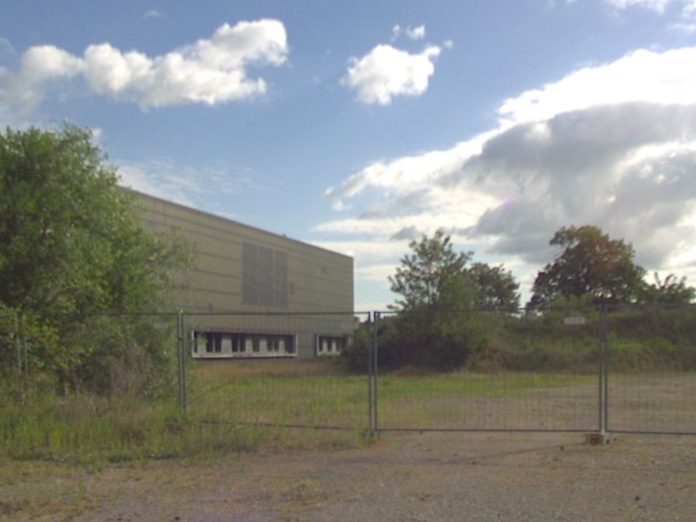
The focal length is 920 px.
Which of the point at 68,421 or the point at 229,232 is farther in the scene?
the point at 229,232

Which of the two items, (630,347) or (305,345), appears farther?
(305,345)

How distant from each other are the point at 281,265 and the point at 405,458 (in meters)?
61.4

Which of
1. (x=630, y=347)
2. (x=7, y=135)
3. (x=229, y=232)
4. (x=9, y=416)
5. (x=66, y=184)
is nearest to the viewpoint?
(x=9, y=416)

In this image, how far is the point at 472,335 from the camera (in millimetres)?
50443

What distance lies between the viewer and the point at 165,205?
55.6m

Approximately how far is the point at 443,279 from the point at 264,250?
21392 mm

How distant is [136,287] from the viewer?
21.1 m

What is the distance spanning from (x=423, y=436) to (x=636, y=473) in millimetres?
5152

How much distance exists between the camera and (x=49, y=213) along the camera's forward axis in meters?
20.3

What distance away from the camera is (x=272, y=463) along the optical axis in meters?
11.7

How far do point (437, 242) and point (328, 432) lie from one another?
125 feet

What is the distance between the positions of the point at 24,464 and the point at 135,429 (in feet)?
7.85

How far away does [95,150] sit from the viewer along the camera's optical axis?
20632 mm

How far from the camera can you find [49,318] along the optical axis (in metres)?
20.1

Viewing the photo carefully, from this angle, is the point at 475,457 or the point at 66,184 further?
the point at 66,184

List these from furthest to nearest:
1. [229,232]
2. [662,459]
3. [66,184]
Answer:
[229,232] > [66,184] > [662,459]

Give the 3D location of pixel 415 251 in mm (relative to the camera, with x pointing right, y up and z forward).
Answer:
(3946, 503, 55061)

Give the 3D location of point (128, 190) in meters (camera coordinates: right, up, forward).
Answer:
(-5.61, 1.74, 23.60)

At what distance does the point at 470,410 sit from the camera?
66.5ft

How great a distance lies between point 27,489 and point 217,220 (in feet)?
174

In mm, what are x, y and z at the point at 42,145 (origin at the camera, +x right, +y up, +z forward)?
(-7015, 2557, 21220)

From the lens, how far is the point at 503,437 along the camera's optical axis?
1439 cm
